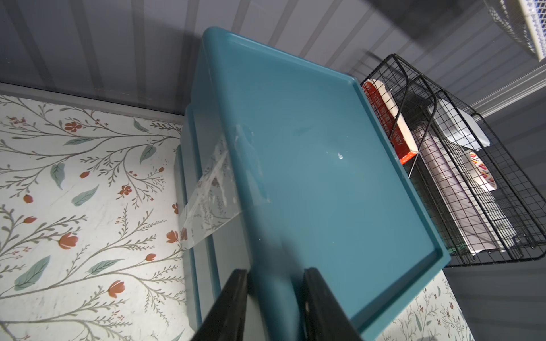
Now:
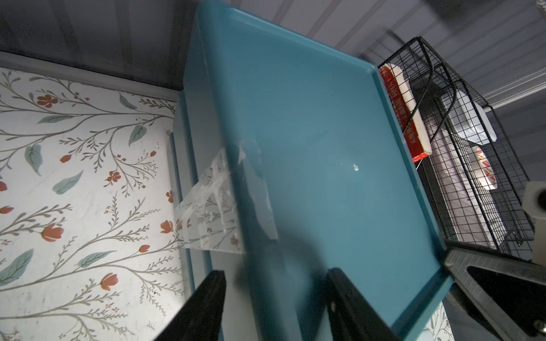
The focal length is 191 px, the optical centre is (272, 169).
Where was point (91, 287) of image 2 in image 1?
[99, 294]
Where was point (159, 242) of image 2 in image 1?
[165, 251]
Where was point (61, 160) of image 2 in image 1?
[81, 176]
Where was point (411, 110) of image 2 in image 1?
[395, 115]
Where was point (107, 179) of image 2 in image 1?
[119, 192]
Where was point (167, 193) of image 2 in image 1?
[173, 205]
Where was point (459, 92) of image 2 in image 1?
[442, 101]
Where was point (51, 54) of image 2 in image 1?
[79, 90]
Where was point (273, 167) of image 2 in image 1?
[260, 150]
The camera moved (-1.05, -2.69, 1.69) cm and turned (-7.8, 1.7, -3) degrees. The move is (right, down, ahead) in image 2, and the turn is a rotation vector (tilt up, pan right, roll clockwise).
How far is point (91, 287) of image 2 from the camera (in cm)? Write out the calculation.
In image 1: (99, 294)
Lens distortion: small, but non-square pixels can throw off triangulation
Depth ≈ 19.6 cm
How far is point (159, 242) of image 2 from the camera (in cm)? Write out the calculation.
In image 1: (165, 251)
Lens distortion: small
Corrected for the turn = (165, 251) rotated by (7.8, -1.7, 3) degrees = (159, 217)
Shift in y = 217 - 242 = -25 px
Pixels from centre = 217 - 169 = 48 px
Depth = (focal length * move down - pixels from centre * move ahead) / shift = (191 * (-2.69) - 48 * 1.69) / (-25) = (-513.79 - 81.12) / (-25) = -594.91 / (-25) = 23.8 cm
